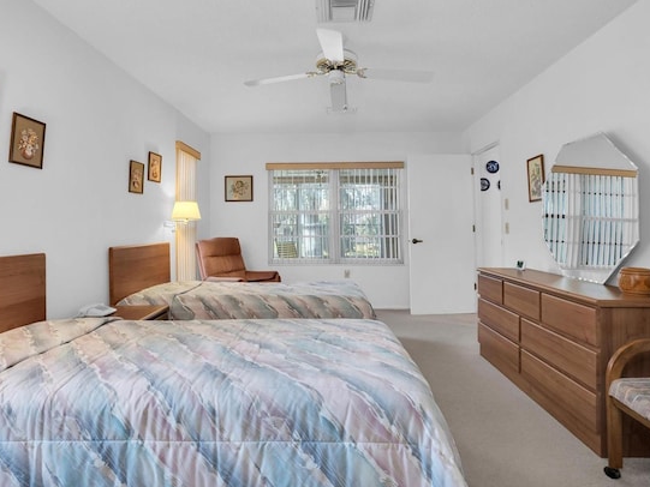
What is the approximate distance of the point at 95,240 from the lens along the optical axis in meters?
2.83

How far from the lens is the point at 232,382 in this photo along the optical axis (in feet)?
4.40

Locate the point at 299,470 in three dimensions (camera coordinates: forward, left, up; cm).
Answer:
(120, 8, -70)

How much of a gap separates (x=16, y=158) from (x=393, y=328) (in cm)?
371

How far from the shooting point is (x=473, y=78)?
11.4ft

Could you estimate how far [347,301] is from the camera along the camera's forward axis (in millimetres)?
2897

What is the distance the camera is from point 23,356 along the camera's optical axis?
158 cm

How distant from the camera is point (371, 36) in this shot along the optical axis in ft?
8.70

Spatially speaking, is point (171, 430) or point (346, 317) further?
point (346, 317)

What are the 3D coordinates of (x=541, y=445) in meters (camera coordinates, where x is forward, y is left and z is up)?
(2.12, -1.16, -1.08)

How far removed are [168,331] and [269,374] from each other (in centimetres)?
90

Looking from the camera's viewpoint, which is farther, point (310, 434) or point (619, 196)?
point (619, 196)

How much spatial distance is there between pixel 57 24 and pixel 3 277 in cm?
161

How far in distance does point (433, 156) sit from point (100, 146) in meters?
3.83

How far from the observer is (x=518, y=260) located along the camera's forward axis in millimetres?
3730

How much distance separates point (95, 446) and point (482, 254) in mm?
4768

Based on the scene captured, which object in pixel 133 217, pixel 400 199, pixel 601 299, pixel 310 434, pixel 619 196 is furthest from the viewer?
pixel 400 199

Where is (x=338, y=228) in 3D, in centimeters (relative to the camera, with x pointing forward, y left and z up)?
(552, -18, 21)

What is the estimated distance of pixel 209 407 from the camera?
49.5 inches

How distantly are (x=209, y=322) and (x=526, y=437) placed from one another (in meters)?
1.91

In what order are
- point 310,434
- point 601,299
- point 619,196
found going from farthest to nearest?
point 619,196, point 601,299, point 310,434

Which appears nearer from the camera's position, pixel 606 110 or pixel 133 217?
pixel 606 110

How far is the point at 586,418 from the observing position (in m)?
2.10
